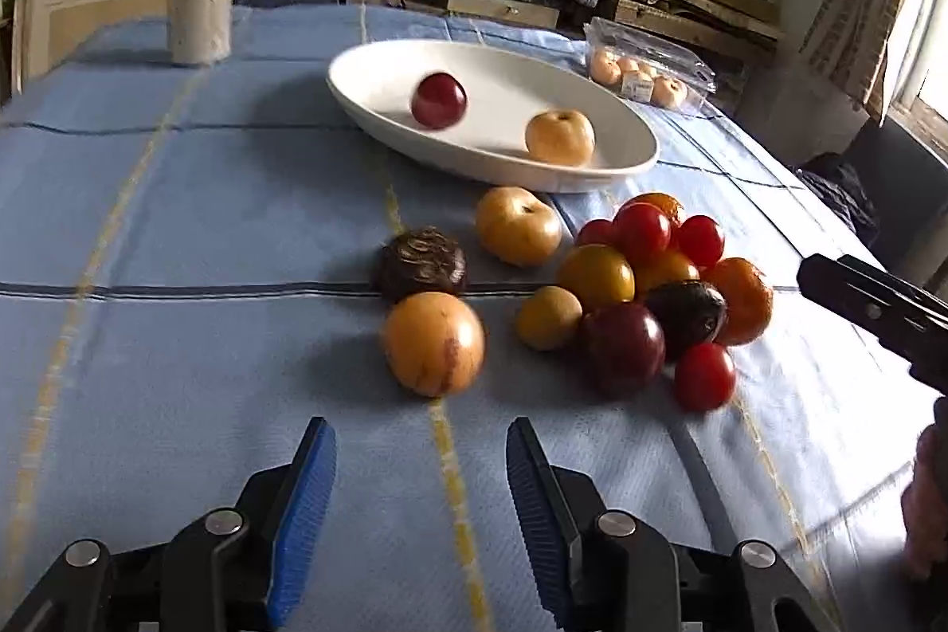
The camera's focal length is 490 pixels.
- To crop this photo so the tan round fruit located at 435,340 stays in but the smaller orange fruit located at 749,297 is cut off, which side should I trim from, left or right?
= right
- On a mirror-reversed display of this view, which side of the tan round fruit located at 435,340 would the smaller orange fruit located at 749,297 show up on, left or right?
= left
